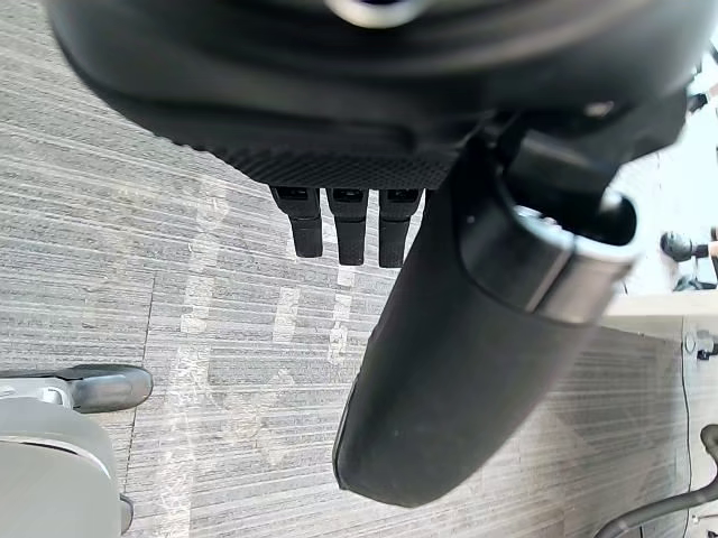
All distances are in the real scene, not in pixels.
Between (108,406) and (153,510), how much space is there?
0.185m

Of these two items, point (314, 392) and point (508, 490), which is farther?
point (508, 490)

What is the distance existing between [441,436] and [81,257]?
61.0cm

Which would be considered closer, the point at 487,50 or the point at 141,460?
the point at 487,50

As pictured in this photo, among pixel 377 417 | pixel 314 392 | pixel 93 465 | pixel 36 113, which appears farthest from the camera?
pixel 314 392

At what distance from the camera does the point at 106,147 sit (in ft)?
1.656

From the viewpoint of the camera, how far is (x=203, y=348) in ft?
1.852

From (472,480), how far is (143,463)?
29.55 inches

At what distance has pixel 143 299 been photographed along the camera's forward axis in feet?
1.720

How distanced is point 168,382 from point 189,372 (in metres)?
0.031

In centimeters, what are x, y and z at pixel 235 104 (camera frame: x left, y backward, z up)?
(1.8, -4.3, 2.3)

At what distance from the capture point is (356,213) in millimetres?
133

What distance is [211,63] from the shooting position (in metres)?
0.039

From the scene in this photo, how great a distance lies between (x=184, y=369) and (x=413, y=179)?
0.595 metres

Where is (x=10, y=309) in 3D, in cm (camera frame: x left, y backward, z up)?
(48.7, -43.8, -3.4)

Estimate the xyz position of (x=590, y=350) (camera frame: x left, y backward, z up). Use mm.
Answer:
(-790, -1219, -239)

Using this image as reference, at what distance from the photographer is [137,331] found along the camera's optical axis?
0.519 metres

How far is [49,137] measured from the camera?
0.469 meters

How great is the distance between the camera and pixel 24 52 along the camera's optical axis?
0.453 m

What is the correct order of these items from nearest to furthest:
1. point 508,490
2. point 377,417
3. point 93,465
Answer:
1. point 377,417
2. point 93,465
3. point 508,490

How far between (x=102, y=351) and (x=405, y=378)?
0.599m

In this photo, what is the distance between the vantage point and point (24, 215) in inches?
17.74
